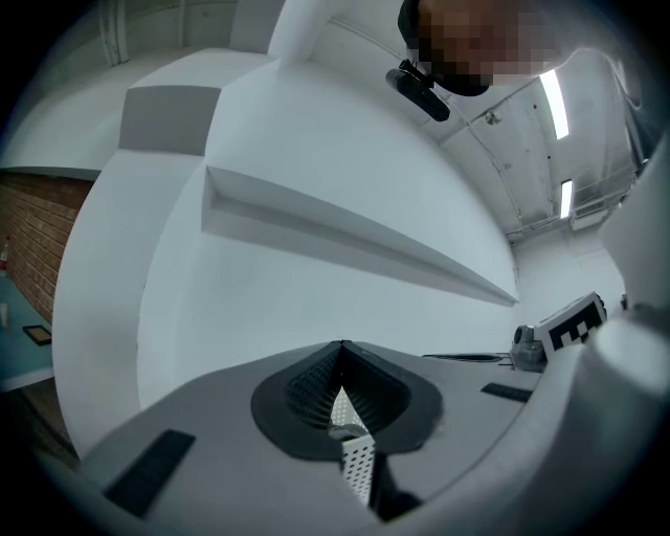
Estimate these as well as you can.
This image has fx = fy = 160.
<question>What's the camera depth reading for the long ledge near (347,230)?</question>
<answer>Around 637 mm.</answer>
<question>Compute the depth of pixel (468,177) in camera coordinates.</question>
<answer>Around 1587 mm.</answer>
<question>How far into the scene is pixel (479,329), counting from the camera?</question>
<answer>Around 1181 mm.</answer>
